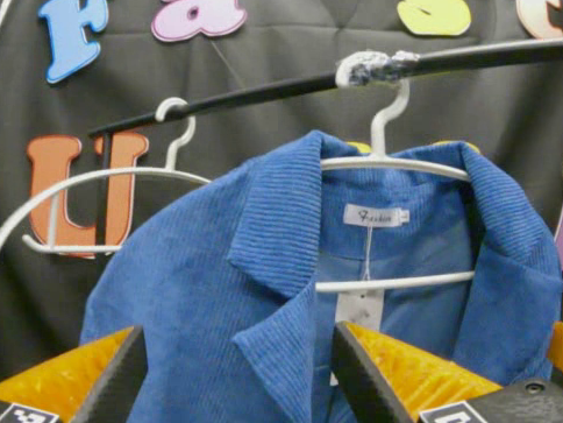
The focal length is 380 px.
Estimate depth: the surface at (506, 295). About 21.5 centimetres from the camera.
For this image, determine the depth of the black rail at (548, 50). It's about 16.9 centimetres away.
From this vantage point, how far off is the surface at (531, 277)? The surface at (531, 277) sits about 20.5 centimetres away.
depth check: the surface at (532, 71) beyond the surface at (213, 262)? yes
Distance of the surface at (541, 131) from the lens? Around 63.5 centimetres.
What's the z-distance of the surface at (335, 221) from the camera? About 25.5 centimetres.
